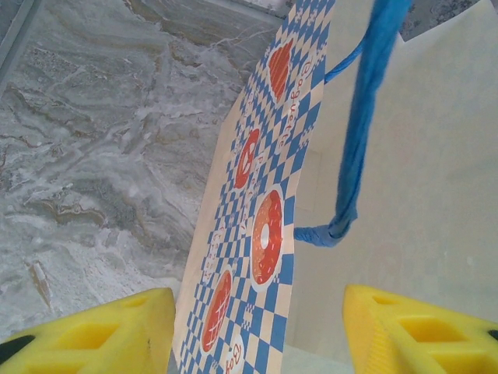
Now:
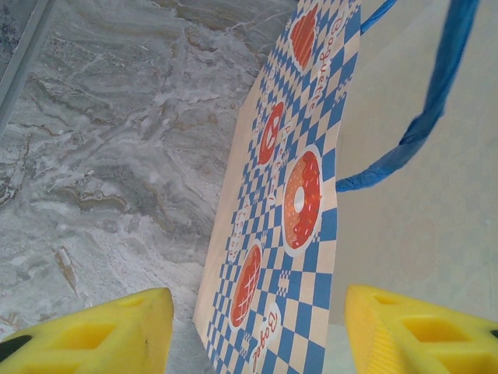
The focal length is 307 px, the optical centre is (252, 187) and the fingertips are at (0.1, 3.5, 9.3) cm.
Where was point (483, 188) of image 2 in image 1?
[443, 220]
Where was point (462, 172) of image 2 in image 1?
[425, 202]
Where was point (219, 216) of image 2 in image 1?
[197, 233]
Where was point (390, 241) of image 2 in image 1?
[361, 262]
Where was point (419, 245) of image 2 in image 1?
[386, 269]
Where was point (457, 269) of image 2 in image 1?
[418, 297]
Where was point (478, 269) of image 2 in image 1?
[436, 299]
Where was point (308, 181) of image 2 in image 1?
[272, 220]
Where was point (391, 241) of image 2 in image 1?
[361, 262]
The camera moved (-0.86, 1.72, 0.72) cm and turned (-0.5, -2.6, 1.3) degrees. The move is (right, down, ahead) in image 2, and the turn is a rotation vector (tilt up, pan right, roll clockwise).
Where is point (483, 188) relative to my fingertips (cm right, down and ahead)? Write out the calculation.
Match in image 1: (443, 220)
Lens distortion: small
With the camera's turn undone = (443, 220) rotated by (0.5, 2.6, -1.3) degrees = (463, 214)
Parallax in y = 214 − 188 = 26 px
Pixels from centre = 214 − 187 = 27 px
Depth = (focal length × move down − pixels from centre × move ahead) ÷ parallax = (307 × 1.72 − 27 × 0.72) ÷ 26 = (528.04 − 19.44) ÷ 26 = 508.6 ÷ 26 = 19.6 cm
Right of the camera ≈ 15.0 cm
Down from the camera ≈ 0.1 cm
Offset = (right, down, depth) − fingertips = (15.0, 0.1, 19.6) − (0.1, 3.5, 9.3) = (14.9, -3.4, 10.3) cm
Between the fingers? no
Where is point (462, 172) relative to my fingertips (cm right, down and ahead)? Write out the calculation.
Match in image 1: (425, 202)
Lens distortion: small
With the camera's turn undone = (425, 202) rotated by (0.5, 2.6, -1.3) degrees = (444, 195)
Parallax in y = 195 − 172 = 23 px
Pixels from centre = 195 − 187 = 8 px
Depth = (focal length × move down − pixels from centre × move ahead) ÷ parallax = (307 × 1.72 − 8 × 0.72) ÷ 23 = (528.04 − 5.76) ÷ 23 = 522.28 ÷ 23 = 22.7 cm
Right of the camera ≈ 15.8 cm
Down from the camera ≈ -1.1 cm
Offset = (right, down, depth) − fingertips = (15.8, -1.1, 22.7) − (0.1, 3.5, 9.3) = (15.7, -4.6, 13.4) cm
Between the fingers? no
